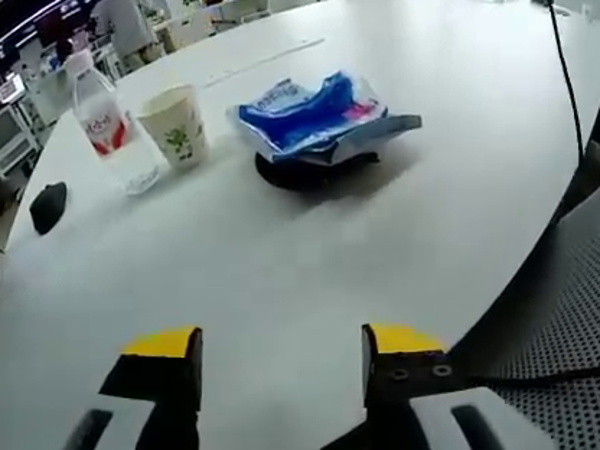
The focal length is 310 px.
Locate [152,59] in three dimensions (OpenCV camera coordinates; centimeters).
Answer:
(-144.5, -159.3, 240.4)

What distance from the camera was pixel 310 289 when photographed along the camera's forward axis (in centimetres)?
20.4

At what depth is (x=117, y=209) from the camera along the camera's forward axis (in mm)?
310

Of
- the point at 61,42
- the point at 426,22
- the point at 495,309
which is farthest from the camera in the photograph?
the point at 61,42

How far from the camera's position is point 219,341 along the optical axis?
0.618ft

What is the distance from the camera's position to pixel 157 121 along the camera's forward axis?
27.8 centimetres

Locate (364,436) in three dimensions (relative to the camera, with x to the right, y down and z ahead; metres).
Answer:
(0.036, 0.115, 0.133)

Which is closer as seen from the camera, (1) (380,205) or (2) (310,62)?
(1) (380,205)

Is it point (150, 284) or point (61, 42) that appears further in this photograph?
point (61, 42)

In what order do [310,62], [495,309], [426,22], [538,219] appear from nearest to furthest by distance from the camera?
[495,309]
[538,219]
[310,62]
[426,22]

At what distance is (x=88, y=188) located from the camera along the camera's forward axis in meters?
0.36

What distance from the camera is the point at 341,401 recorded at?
150mm

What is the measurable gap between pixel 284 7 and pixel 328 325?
12.091 feet

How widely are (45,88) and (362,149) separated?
278.6cm

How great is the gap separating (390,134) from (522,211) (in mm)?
135

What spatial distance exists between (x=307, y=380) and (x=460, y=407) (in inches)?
4.61

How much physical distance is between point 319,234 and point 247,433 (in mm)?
151

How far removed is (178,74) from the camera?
0.66 meters

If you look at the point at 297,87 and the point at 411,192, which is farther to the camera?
the point at 297,87

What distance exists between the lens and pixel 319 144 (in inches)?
9.39

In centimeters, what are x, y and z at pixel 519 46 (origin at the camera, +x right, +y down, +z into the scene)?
(47.6, -35.5, 43.3)

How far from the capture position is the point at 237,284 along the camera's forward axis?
0.22 m

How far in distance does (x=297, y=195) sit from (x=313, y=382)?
160 millimetres
